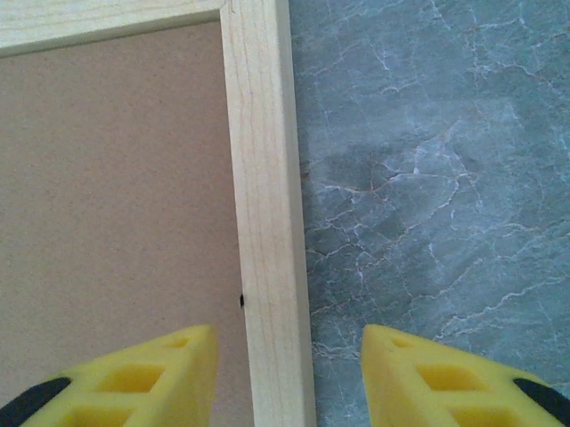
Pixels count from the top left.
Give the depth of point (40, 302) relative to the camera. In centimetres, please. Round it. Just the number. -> 15
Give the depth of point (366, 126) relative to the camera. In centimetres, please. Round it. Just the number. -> 13
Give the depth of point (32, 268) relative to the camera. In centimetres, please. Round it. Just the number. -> 15
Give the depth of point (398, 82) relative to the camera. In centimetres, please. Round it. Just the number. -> 12
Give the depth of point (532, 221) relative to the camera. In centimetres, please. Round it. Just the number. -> 12
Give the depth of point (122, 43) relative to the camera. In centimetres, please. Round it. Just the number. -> 13
